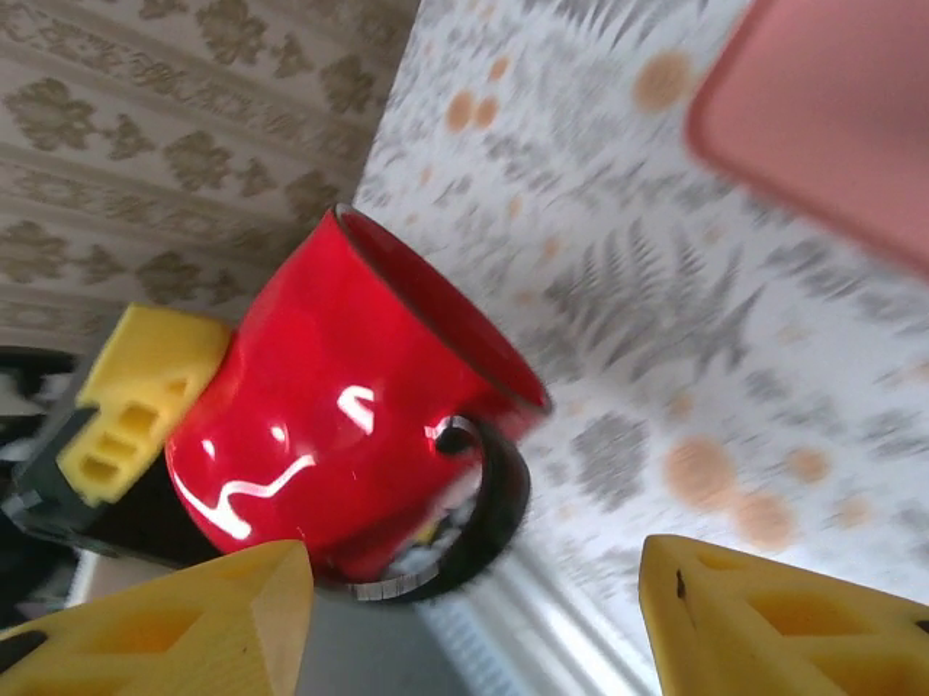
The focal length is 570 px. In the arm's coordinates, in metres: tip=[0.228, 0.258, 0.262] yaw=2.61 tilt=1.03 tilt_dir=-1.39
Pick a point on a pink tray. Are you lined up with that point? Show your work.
Pink tray: pixel (810, 108)
Where the gripper would land if lowered straight down: (873, 515)
Error right in the image ~ 0.012 m (measured in the arm's xy plane; from this camera angle, the point appears left of the landing spot)
Error up in the image ~ 0.205 m
Image right, in the arm's axes = (cos(yaw), sin(yaw)) = (cos(2.61), sin(2.61)) = (-0.862, 0.507)
Image up, in the arm's axes = (-sin(yaw), cos(yaw)) = (-0.507, -0.862)
Move = error right * image right + error up * image up = 0.012 * (-0.862, 0.507) + 0.205 * (-0.507, -0.862) = (-0.114, -0.171) m
New position = tip + move = (0.228, 0.258) + (-0.114, -0.171) = (0.114, 0.087) m
Length of the move = sqrt((-0.114)**2 + (-0.171)**2) = 0.206 m
Lined up (within 0.02 m)? 0.206 >= 0.02, so no
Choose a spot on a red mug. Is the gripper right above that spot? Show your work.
Red mug: pixel (359, 361)
Where the gripper would land if lowered straight down: (873, 515)
Error right in the image ~ -0.040 m
Error up in the image ~ 0.043 m
Image right, in the arm's axes = (cos(yaw), sin(yaw)) = (cos(2.61), sin(2.61)) = (-0.862, 0.507)
Image up, in the arm's axes = (-sin(yaw), cos(yaw)) = (-0.507, -0.862)
Move = error right * image right + error up * image up = -0.040 * (-0.862, 0.507) + 0.043 * (-0.507, -0.862) = (0.013, -0.057) m
New position = tip + move = (0.228, 0.258) + (0.013, -0.057) = (0.241, 0.201) m
Length of the move = sqrt(0.013**2 + (-0.057)**2) = 0.058 m
Lined up (within 0.02 m)? 0.058 >= 0.02, so no
